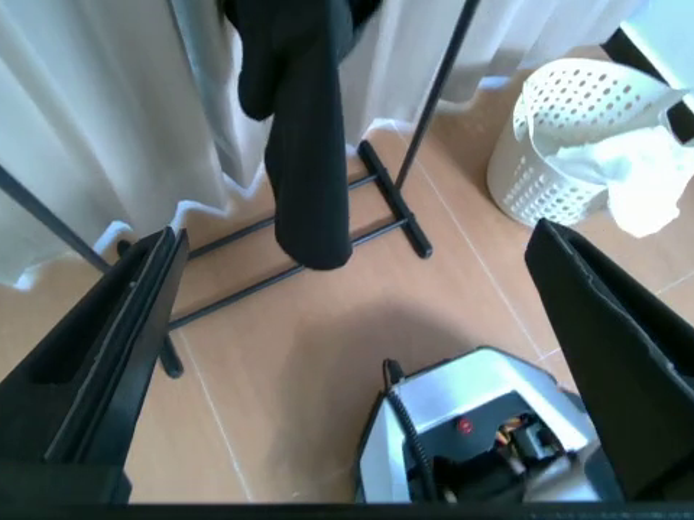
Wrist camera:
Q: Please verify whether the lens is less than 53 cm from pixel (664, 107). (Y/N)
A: N.
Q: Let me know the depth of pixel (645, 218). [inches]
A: 46.1 in or so.
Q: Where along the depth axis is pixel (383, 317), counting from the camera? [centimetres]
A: Approximately 131.0 cm.
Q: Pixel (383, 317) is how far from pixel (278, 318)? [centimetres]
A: I'd say 28.8 cm.
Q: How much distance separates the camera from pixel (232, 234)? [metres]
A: 1.334 m, roughly.
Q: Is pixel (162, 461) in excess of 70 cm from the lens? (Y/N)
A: Y.
